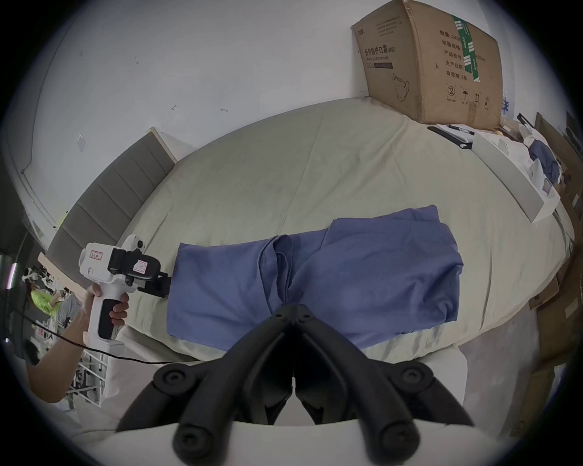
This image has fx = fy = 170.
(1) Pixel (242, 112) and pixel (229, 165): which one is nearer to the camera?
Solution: pixel (229, 165)
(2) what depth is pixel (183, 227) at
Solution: 41.6 cm
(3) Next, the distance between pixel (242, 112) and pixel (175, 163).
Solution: 70.2 cm
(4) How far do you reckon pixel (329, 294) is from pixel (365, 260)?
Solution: 5.6 cm
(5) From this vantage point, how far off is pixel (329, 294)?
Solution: 16.8 cm
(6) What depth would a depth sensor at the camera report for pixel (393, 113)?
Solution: 51.5 cm
